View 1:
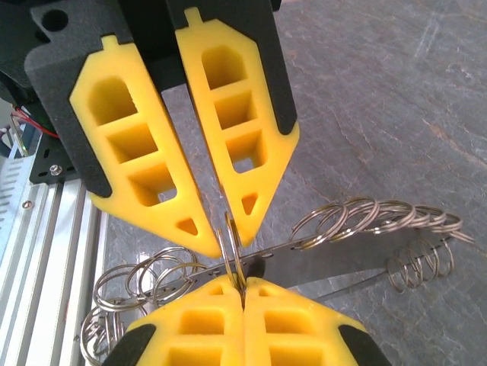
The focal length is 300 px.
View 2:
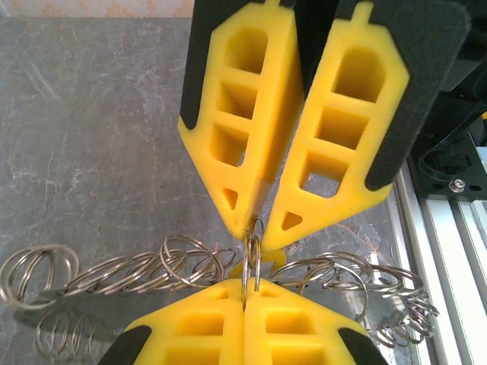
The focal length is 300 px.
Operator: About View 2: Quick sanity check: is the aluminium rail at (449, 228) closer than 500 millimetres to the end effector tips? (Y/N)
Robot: Y
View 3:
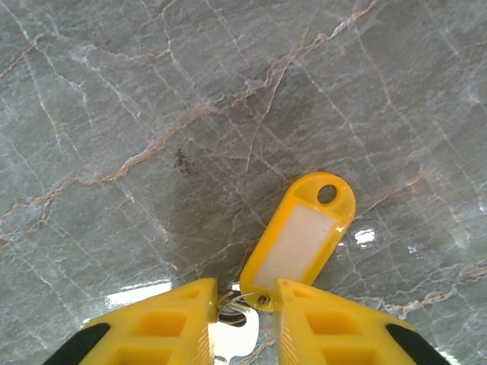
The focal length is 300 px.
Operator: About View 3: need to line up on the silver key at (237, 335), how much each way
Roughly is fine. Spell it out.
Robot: Left by three millimetres, down by sixteen millimetres
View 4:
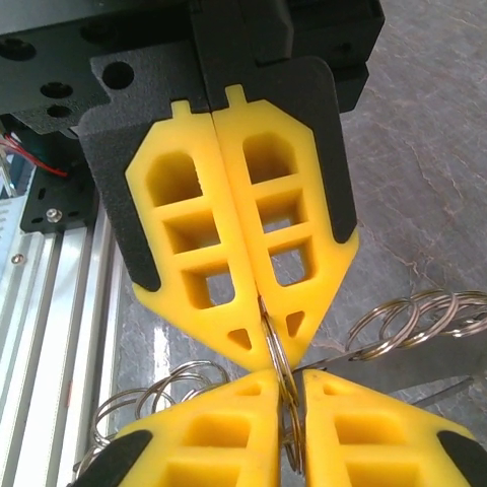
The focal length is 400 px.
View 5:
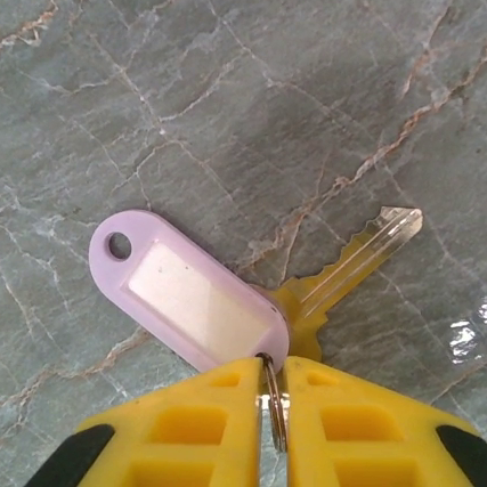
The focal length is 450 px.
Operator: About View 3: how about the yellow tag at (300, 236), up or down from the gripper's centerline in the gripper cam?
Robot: Up
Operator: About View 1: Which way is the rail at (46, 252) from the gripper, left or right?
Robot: Left
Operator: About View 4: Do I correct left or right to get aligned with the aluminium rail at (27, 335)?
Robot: Left
